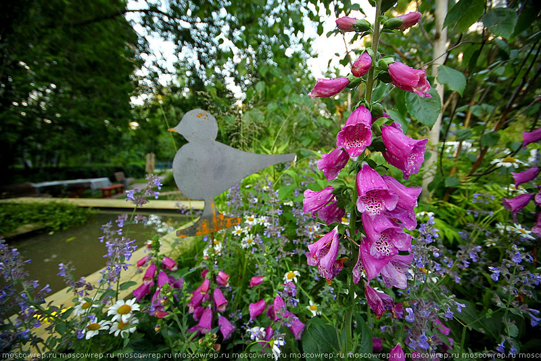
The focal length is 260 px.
**Which has the larger depth value, the magenta bell-shaped flower located at 403,150 or the white daisy flower located at 508,162?
A: the magenta bell-shaped flower B: the white daisy flower**
B

**For this image, determine the depth of the point at 218,165.
A: 452 millimeters B: 321 millimeters**
A

**How long would a straight line from the point at 406,209 to the white daisy flower located at 508,162 be?
A: 661 millimeters B: 380 millimeters**
B

**Guess how far the point at 406,209 is from the lens.
A: 232 millimeters B: 99 millimeters C: 152 millimeters**
A

**How far is the magenta bell-shaped flower located at 403,150 to the point at 372,208?
A: 87 millimeters B: 57 millimeters**
B

